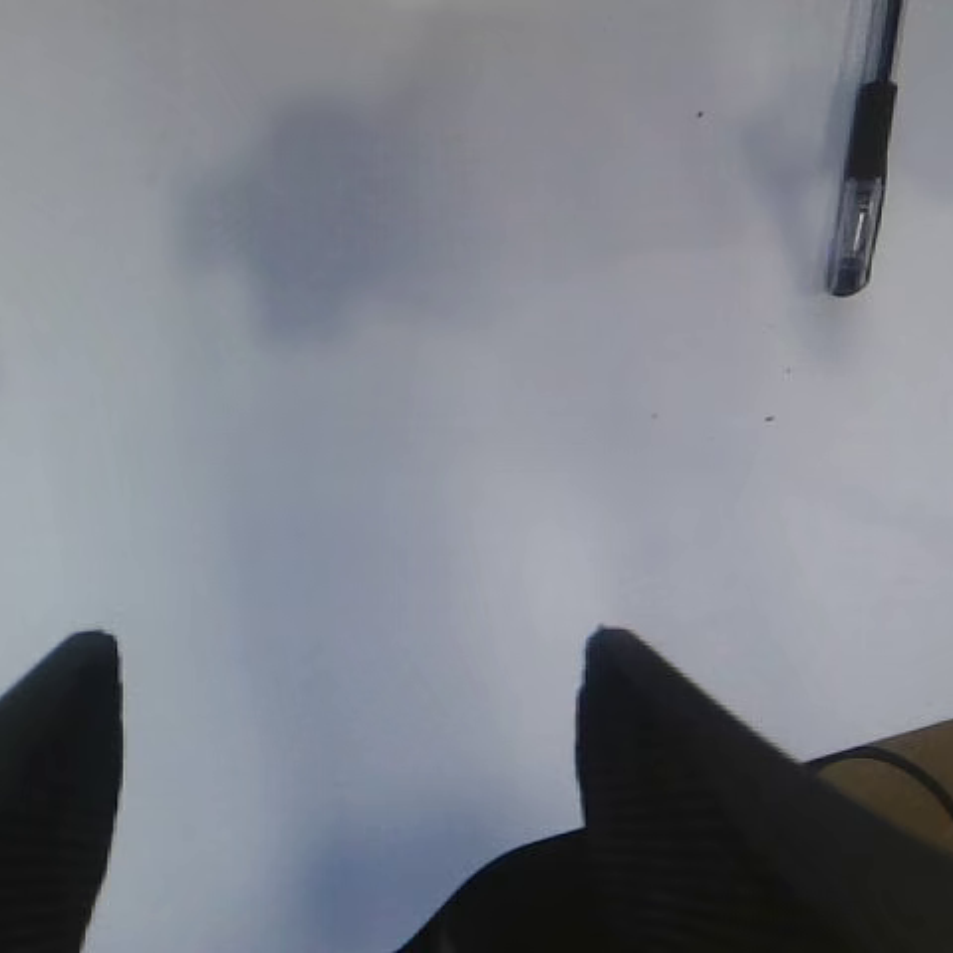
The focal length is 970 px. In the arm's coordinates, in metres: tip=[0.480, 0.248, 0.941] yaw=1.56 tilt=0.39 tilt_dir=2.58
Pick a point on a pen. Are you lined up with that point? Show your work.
Pen: at (874, 108)
Where the gripper would land: (226, 531)
Gap right in the picture ≈ 0.205 m
Gap up in the picture ≈ 0.131 m
Picture right, in the arm's axes = (cos(yaw), sin(yaw)) = (cos(1.56), sin(1.56)) = (0.011, 1.000)
Picture up, in the arm's axes = (-sin(yaw), cos(yaw)) = (-1.000, 0.011)
Move = gap right * picture right + gap up * picture up = 0.205 * (0.011, 1.000) + 0.131 * (-1.000, 0.011) = (-0.129, 0.206) m
Target = tip + move = (0.480, 0.248) + (-0.129, 0.206) = (0.351, 0.454) m
Length of the move = sqrt((-0.129)^2 + 0.206^2) = 0.243 m
Lined up (within 0.02 m)? 0.243 >= 0.02, so no
